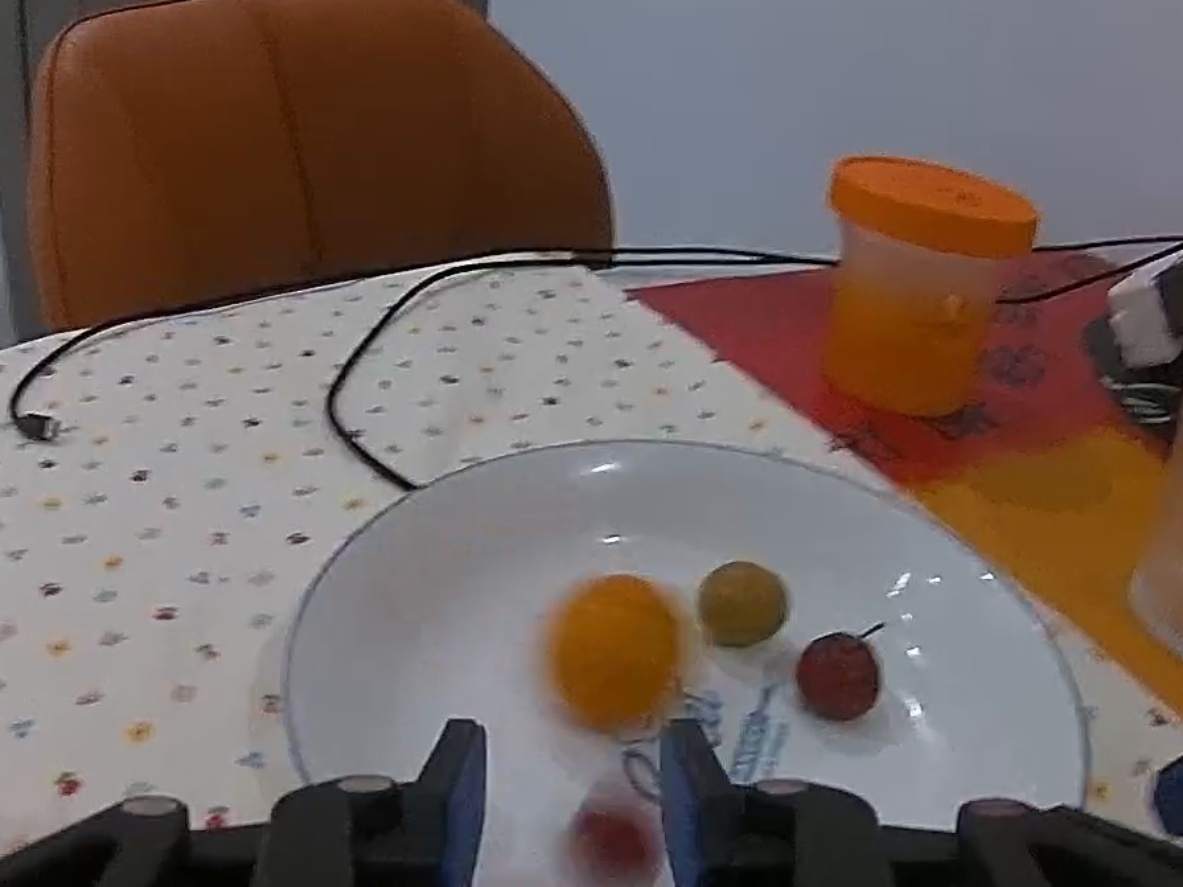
(1) Assuming grippers parked at each side edge of the image and the closer one picks things up, will the right gripper pick up the orange-lidded cup?
Solution: Yes
(2) Starting at the camera, which would the arm touch after the longer straight move, the little red fruit at (841, 674) or the orange-lidded cup?
Solution: The orange-lidded cup
(3) Reading the image from its top edge downward, does the little red fruit at (841, 674) come before the orange-lidded cup?
Solution: No
